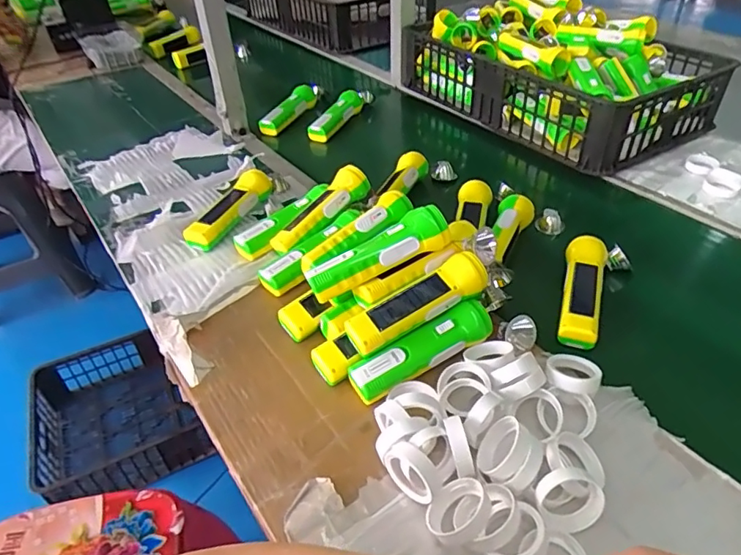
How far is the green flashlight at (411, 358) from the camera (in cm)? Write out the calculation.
Edge pixels: (353, 388), (487, 312)
Real size ≈ 16.7 cm
Size in the image = √((487 - 353)² + (388 - 312)²) = 154 px
Focal length ≈ 520 px
Distance from the camera = focal length · real size / size in the image = 520 · 16.7 / 154 = 56.4 cm
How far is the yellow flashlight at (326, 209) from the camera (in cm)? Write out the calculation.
Edge pixels: (279, 254), (363, 172)
Real size ≈ 16.6 cm
Size in the image = √((363 - 279)² + (254 - 172)²) = 117 px
Distance from the camera = focal length · real size / size in the image = 520 · 16.6 / 117 = 73.8 cm
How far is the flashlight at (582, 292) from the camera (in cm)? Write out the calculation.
Edge pixels: (589, 234), (575, 348)
Real size ≈ 14.1 cm
Size in the image = √((589 - 575)² + (348 - 234)²) = 115 px
Distance from the camera = focal length · real size / size in the image = 520 · 14.1 / 115 = 63.8 cm
